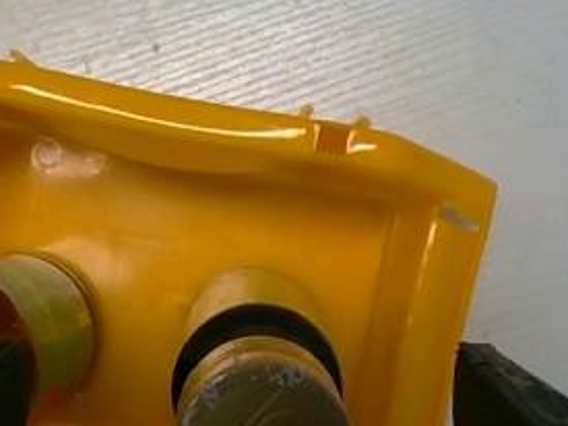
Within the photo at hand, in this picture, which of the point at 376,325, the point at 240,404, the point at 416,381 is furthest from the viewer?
the point at 376,325

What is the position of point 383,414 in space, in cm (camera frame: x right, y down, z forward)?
(2.9, 6.0, 23.8)

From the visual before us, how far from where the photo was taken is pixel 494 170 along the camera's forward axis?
0.917ft

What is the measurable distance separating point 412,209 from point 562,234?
0.065m

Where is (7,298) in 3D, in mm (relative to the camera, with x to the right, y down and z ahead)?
(-65, 20, 189)

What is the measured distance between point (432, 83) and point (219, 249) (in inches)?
3.58

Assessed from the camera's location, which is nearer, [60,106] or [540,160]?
[60,106]

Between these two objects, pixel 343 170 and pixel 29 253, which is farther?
pixel 29 253

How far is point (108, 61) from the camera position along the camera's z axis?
274 millimetres

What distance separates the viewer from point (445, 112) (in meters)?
0.279

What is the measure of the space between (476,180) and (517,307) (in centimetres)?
6.4

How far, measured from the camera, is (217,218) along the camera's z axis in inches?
10.73

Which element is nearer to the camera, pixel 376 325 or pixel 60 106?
pixel 60 106

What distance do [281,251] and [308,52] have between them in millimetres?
67

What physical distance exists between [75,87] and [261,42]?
0.093m

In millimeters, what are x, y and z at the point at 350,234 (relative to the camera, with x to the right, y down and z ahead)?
(22, 8, 273)

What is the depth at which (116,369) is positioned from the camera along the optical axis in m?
0.271

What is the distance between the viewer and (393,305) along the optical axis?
25.0 cm

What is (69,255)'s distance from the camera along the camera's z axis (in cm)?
27.1

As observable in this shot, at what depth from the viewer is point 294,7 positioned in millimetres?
277

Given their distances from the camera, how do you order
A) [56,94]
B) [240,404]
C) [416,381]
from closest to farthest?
1. [240,404]
2. [56,94]
3. [416,381]

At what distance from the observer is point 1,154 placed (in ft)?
0.882

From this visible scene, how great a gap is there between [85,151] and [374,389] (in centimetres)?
12.2
